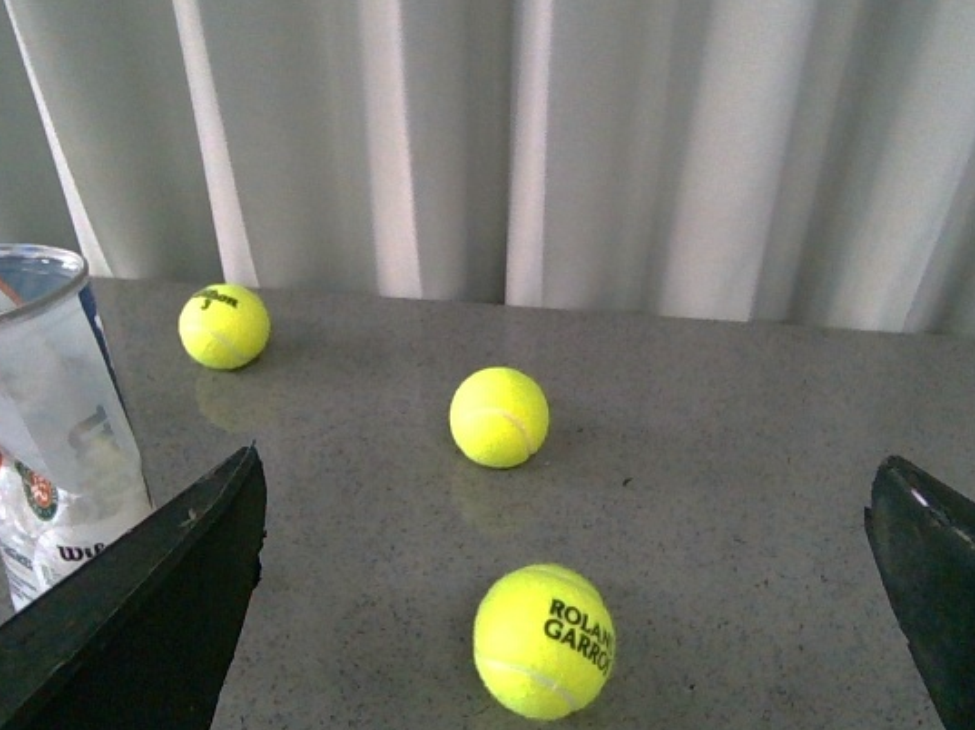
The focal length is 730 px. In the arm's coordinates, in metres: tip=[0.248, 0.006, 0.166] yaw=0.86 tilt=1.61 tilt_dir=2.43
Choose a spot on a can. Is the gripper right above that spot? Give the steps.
Can: pixel (33, 409)
Where the gripper would land: below the image
Error right in the image ≈ -0.180 m
Error up in the image ≈ 0.137 m
Image right, in the arm's axes = (cos(yaw), sin(yaw)) = (cos(0.86), sin(0.86)) = (0.652, 0.758)
Image up, in the arm's axes = (-sin(yaw), cos(yaw)) = (-0.758, 0.652)
Move = error right × image right + error up × image up = -0.180 × (0.652, 0.758) + 0.137 × (-0.758, 0.652) = (-0.221, -0.047) m
New position = tip + move = (0.248, 0.006) + (-0.221, -0.047) = (0.027, -0.041) m
Length of the move = √((-0.221)² + (-0.047)²) = 0.226 m
Lined up (within 0.02 m)? 0.226 ≥ 0.02, so no
